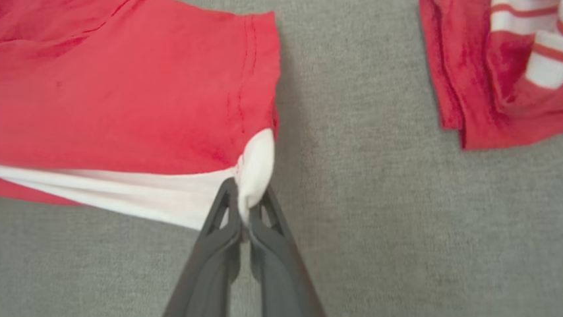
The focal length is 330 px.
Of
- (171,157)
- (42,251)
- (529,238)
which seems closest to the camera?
(529,238)

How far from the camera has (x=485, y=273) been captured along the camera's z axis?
14.4 cm

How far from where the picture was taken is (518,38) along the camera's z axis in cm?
14.9

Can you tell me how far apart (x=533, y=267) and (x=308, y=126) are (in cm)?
11.5

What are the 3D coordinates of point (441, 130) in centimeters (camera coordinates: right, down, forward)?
(7.6, -1.3, 16.0)

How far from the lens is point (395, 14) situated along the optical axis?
182mm

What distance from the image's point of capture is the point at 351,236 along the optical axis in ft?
0.516

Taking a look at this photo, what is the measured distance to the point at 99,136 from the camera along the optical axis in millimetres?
179

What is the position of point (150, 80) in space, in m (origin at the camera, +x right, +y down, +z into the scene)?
(-0.080, -0.047, 0.190)

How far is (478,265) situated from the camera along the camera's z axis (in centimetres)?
14.5

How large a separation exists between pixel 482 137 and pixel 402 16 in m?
0.080

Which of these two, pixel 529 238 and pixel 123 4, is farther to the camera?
pixel 123 4

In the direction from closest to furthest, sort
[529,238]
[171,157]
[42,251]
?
[529,238] → [171,157] → [42,251]

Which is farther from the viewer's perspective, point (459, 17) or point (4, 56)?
point (4, 56)

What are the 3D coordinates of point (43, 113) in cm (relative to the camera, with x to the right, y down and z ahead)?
(-15.1, -2.8, 19.0)

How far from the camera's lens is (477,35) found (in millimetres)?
158

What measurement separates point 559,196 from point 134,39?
244 mm

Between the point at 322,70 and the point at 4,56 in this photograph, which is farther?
the point at 4,56

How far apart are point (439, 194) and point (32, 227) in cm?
24.3

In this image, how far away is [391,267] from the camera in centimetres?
15.1

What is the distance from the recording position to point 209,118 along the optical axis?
16.8 cm

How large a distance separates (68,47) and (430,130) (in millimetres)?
238
